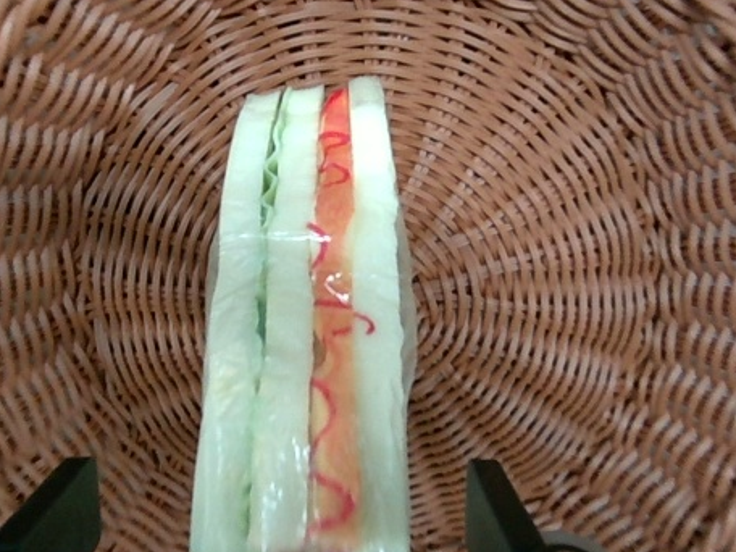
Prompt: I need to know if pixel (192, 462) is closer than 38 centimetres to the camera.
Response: yes

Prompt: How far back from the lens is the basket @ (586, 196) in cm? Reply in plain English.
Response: The depth is 23.0 centimetres.

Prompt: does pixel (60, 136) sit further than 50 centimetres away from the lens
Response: no

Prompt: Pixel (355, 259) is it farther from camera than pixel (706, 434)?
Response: no

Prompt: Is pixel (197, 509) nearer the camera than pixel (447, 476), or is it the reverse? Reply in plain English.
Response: Should be pixel (197, 509).

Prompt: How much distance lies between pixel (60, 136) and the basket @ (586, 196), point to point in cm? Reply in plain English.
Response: About 18.6 centimetres apart.

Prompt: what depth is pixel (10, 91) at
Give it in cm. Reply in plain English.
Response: 18.2 centimetres, roughly.

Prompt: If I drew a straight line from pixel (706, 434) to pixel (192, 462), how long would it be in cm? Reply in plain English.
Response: Best guess: 19.1 centimetres.

